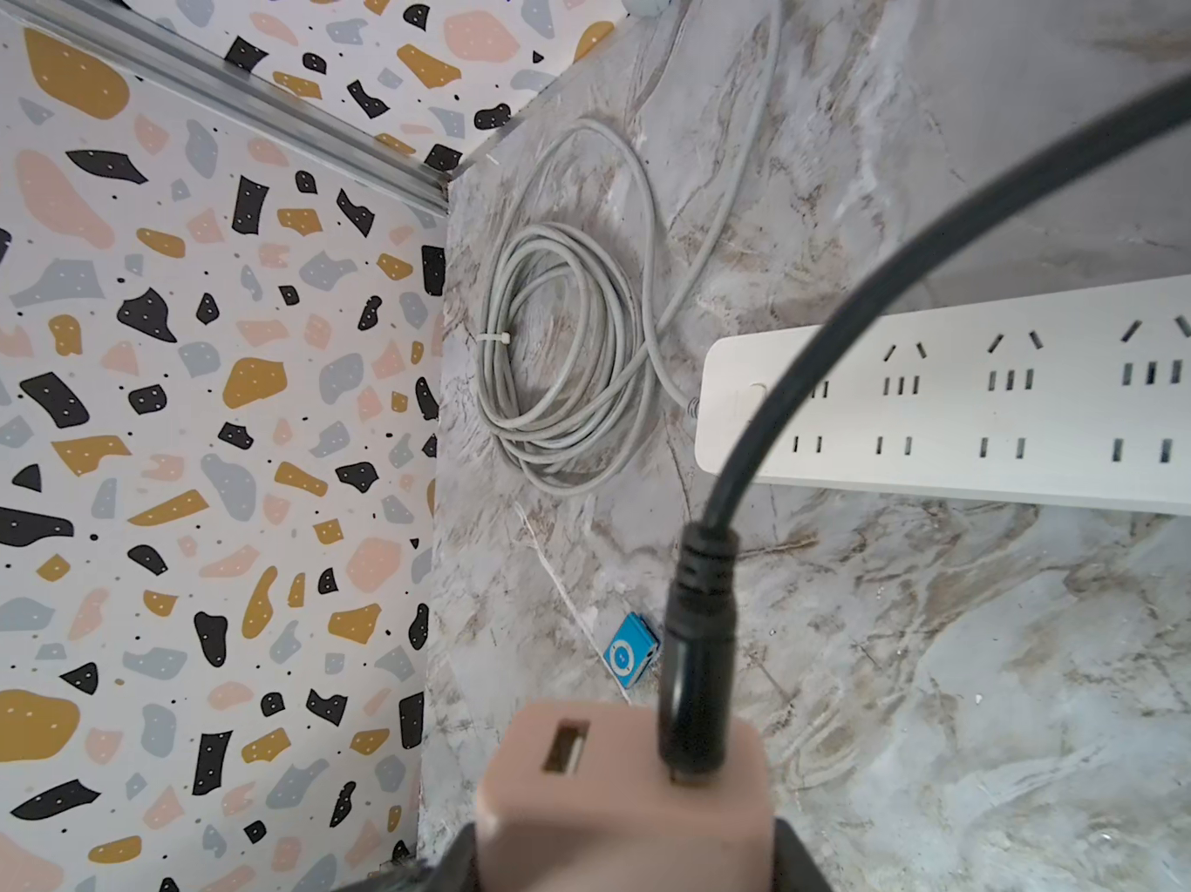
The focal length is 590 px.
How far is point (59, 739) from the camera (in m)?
0.483
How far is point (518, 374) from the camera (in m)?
0.525
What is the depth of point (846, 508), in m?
0.305
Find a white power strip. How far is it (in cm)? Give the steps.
Pixel: (1105, 397)
Opposite edges: (1042, 295), (1042, 503)
Apparent size = 503 - 295 = 208 px
True size ~ 7.5 cm
Distance = focal length * true size / apparent size = 590 * 7.5 / 208 = 21.3 cm
